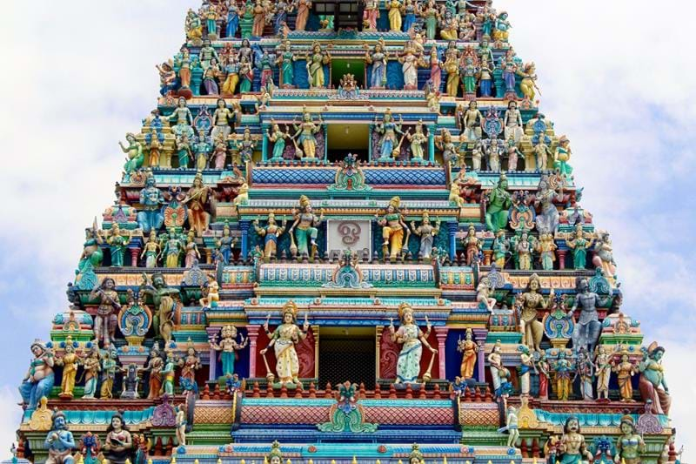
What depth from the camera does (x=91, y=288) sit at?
5431cm

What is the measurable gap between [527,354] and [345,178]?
9386 millimetres

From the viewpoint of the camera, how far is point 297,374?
4903cm

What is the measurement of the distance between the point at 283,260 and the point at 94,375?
6.98 m

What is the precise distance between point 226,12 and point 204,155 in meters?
10.7

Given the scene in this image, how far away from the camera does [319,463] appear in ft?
147

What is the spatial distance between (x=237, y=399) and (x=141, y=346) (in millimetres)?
7175

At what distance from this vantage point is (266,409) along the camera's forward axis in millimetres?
46594

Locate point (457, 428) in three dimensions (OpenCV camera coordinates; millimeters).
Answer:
(3026, 5450, 46125)

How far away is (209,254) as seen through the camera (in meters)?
56.1

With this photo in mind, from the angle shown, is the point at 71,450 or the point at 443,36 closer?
the point at 71,450

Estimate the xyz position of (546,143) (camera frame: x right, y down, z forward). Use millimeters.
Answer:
(7343, -3278, 61469)

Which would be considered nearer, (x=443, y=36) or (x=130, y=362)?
(x=130, y=362)

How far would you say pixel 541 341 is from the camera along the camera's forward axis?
53.4 metres

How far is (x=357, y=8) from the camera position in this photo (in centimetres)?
6738

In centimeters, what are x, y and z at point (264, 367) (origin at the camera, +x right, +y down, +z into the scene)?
(-250, 404, 4950)

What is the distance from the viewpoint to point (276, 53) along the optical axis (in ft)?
215

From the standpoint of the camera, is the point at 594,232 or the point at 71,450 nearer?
the point at 71,450

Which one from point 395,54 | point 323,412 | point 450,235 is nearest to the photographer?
point 323,412

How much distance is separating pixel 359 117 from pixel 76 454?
59.3ft

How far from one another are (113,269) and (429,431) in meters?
14.2

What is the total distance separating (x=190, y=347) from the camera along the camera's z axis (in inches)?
2007

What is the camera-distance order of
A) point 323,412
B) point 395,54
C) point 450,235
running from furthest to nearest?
point 395,54, point 450,235, point 323,412
